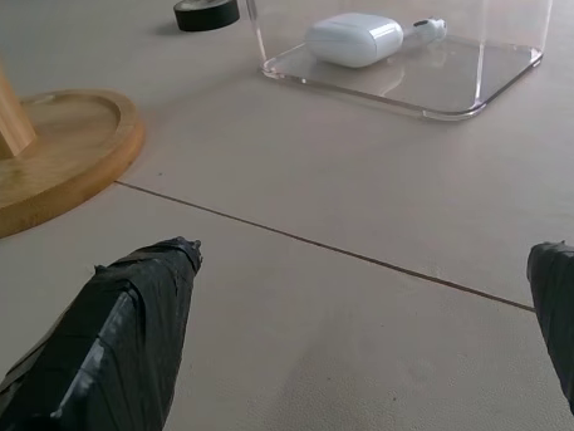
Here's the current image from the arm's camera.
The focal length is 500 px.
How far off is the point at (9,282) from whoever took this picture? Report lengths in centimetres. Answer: 19.4 centimetres
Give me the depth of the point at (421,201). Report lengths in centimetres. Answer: 19.2 centimetres
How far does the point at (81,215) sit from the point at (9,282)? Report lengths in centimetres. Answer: 4.2 centimetres
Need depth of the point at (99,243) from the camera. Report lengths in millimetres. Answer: 207 millimetres
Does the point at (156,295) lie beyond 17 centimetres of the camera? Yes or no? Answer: no
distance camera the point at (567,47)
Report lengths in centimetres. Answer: 28.8 centimetres
